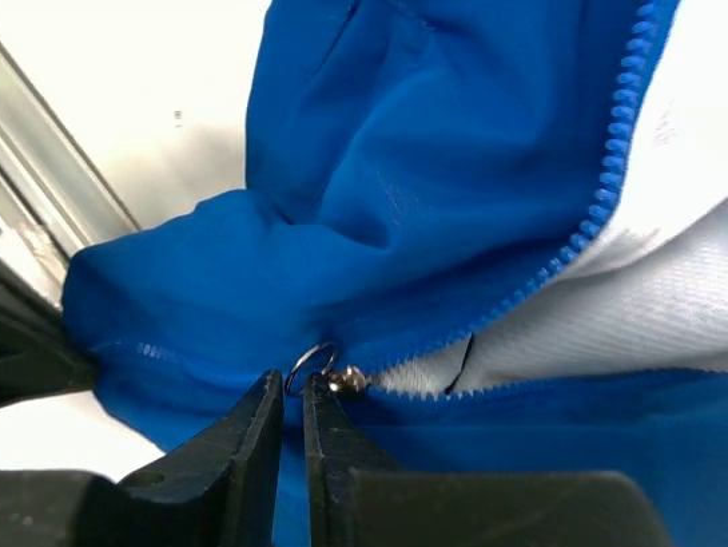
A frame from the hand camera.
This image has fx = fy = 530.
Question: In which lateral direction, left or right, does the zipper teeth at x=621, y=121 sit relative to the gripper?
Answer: Right for the zipper teeth at x=621, y=121.

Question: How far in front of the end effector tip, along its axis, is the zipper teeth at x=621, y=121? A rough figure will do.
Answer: 3 cm forward.

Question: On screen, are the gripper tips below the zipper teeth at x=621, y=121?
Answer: Yes.

